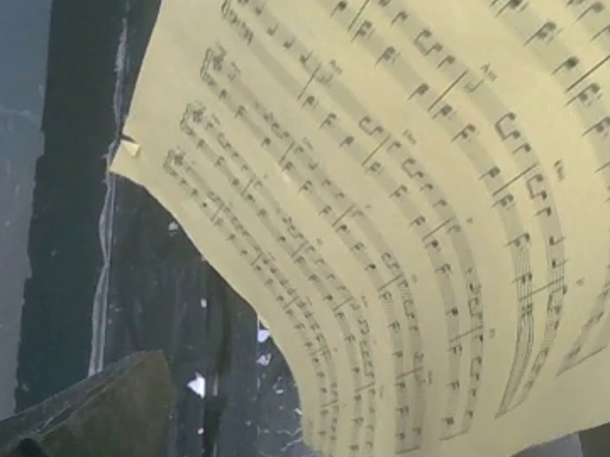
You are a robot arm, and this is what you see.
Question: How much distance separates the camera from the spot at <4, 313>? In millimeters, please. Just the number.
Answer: 461

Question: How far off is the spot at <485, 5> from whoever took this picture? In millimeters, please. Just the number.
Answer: 167

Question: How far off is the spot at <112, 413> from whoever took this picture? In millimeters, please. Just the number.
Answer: 125

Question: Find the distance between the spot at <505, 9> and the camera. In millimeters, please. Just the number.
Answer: 163

